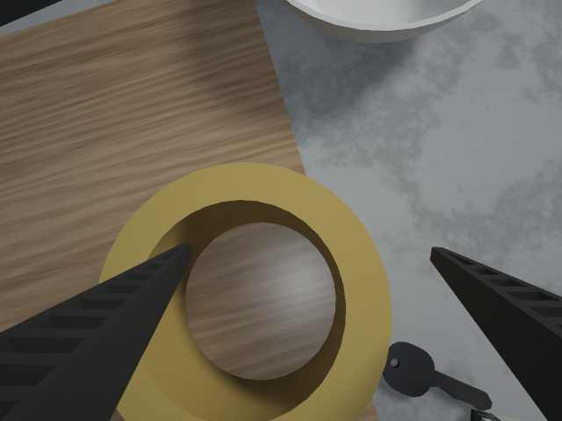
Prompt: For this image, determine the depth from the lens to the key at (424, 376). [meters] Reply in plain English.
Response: Along the camera's viewing axis, the key at (424, 376) is 0.143 m out.

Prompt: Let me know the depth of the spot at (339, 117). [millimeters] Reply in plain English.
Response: The camera is separated from the spot at (339, 117) by 177 mm.

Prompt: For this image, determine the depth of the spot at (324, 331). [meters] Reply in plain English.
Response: From the lens, the spot at (324, 331) is about 0.151 m away.

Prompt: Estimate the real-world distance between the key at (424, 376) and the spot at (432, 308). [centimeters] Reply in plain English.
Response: The straight-line distance between the key at (424, 376) and the spot at (432, 308) is 3.1 cm.

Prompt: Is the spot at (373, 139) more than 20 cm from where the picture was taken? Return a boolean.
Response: false

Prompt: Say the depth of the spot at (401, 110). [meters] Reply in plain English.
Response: The range from the camera to the spot at (401, 110) is 0.175 m.

